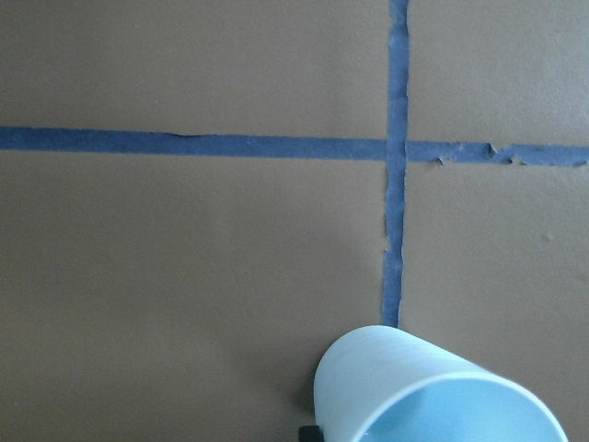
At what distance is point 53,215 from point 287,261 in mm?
104

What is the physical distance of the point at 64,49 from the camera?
0.595 ft

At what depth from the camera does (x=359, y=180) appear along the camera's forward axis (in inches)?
7.87

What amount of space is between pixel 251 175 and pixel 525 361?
165 millimetres

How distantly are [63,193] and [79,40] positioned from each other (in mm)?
66

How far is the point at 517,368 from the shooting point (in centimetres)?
21.5

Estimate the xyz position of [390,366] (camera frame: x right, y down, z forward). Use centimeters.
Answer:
(3.6, 5.3, 15.9)

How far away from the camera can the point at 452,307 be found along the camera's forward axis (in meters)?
0.209

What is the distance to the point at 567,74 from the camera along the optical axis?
210 mm

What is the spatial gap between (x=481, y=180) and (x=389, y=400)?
11.9cm

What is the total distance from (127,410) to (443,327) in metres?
0.152

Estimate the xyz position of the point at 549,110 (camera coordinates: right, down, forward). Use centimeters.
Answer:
(12.5, -5.6, 21.0)

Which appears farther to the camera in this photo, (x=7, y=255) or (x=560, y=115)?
(x=560, y=115)

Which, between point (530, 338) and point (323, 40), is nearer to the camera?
point (323, 40)

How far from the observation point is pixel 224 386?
197 millimetres

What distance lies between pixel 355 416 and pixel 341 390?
0.064 ft

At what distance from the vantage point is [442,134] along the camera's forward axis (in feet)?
0.668

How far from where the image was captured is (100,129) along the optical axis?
0.185 metres

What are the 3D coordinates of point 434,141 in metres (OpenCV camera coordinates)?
(0.066, -0.039, 0.203)

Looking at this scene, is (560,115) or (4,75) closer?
(4,75)

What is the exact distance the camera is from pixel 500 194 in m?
0.209
